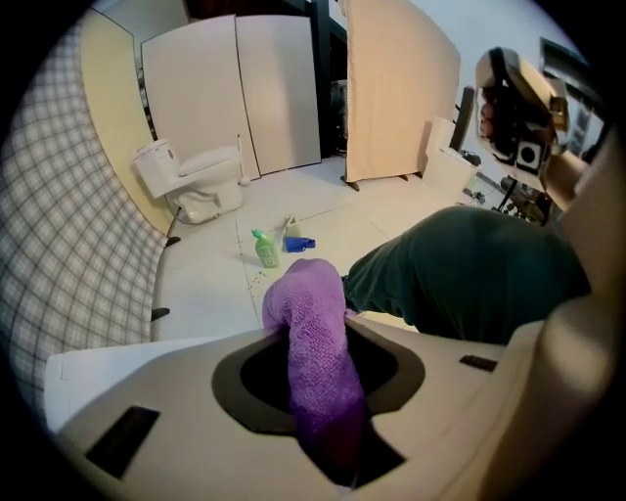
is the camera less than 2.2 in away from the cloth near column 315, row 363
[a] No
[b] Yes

[a]

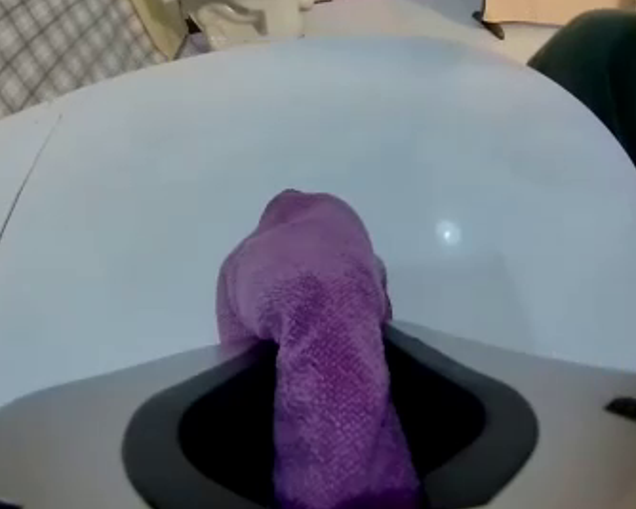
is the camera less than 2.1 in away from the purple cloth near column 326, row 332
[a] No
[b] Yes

[a]

